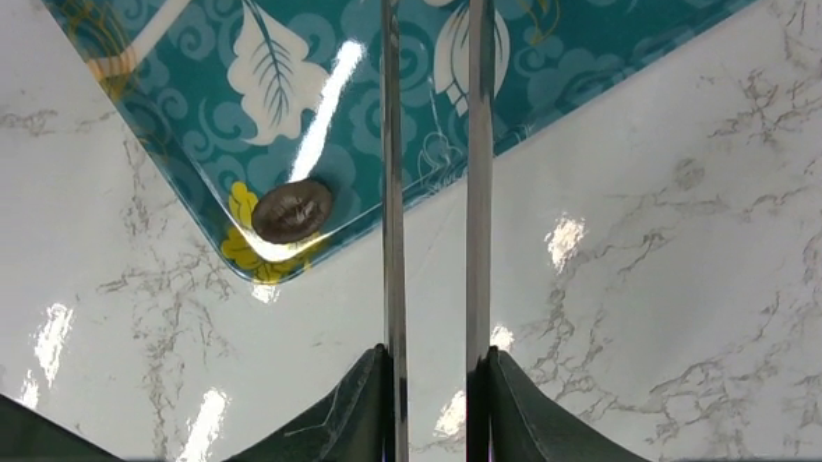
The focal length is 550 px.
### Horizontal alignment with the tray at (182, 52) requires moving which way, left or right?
left

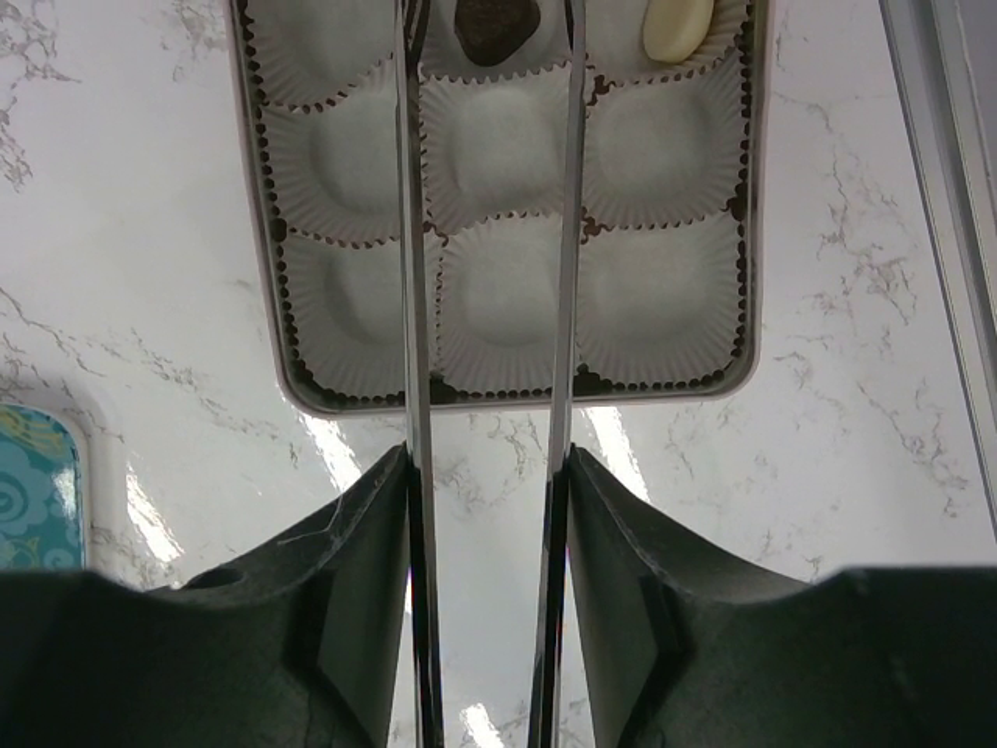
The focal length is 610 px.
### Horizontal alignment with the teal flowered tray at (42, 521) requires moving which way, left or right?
left

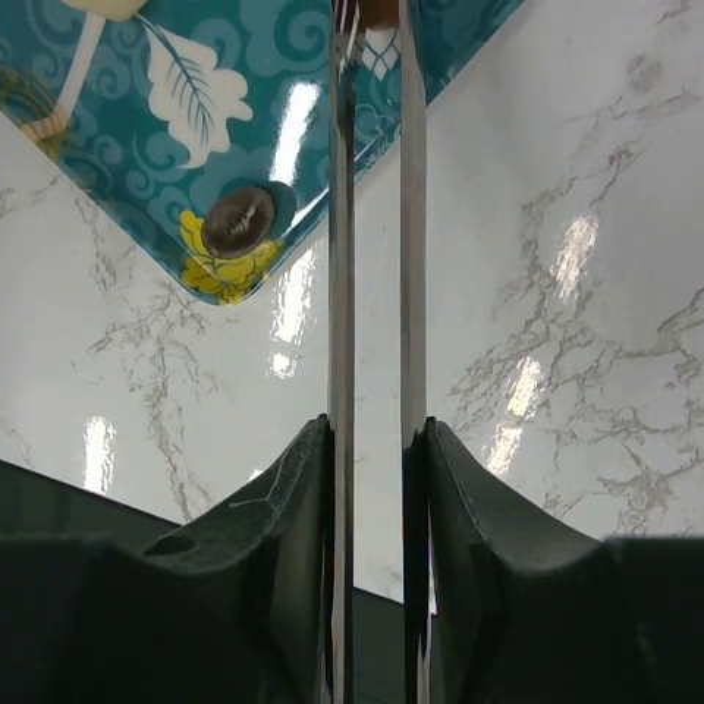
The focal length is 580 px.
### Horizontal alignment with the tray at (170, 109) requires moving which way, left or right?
left

